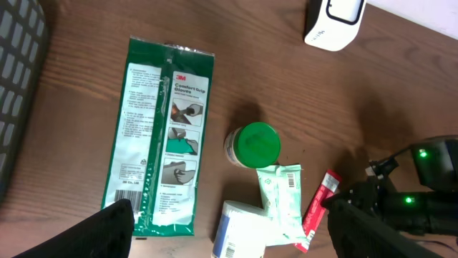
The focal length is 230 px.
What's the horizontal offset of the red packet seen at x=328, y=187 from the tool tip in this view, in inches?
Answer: Something like 7.4 inches to the right.
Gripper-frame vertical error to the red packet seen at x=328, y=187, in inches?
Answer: Go 8.8 inches down.
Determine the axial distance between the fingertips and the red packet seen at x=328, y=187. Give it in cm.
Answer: 28.0 centimetres forward.
